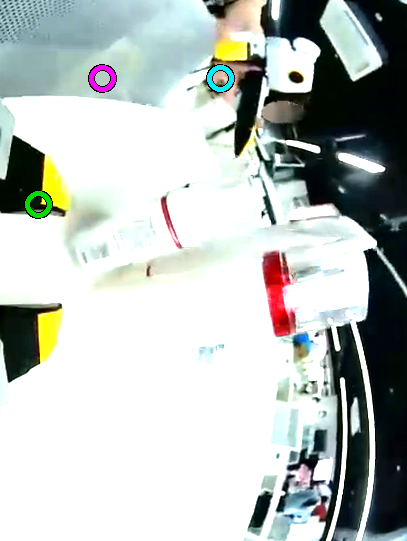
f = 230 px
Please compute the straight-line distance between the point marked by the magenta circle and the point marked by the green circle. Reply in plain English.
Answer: The point marked by the green circle lies at a distance from the point marked by the magenta circle of about 25.3 cm.
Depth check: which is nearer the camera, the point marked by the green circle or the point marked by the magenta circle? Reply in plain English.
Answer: Between the point marked by the green circle and the point marked by the magenta circle, the one more in the foreground is the point marked by the green circle.
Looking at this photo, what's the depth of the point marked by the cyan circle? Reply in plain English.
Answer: The distance from the camera to the point marked by the cyan circle comes out to 26.5 cm.
